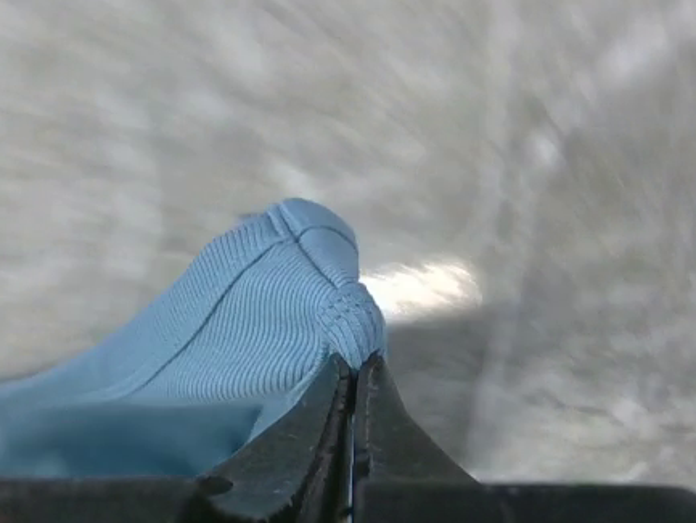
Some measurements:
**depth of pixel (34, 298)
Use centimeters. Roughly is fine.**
Approximately 47 cm

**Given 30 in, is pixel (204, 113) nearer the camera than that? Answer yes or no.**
Yes

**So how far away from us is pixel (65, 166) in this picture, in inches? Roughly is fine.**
Approximately 18 in

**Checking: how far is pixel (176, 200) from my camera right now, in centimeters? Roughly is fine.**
Approximately 43 cm

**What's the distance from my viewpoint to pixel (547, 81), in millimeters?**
Approximately 339 mm

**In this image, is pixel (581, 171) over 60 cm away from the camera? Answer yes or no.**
No

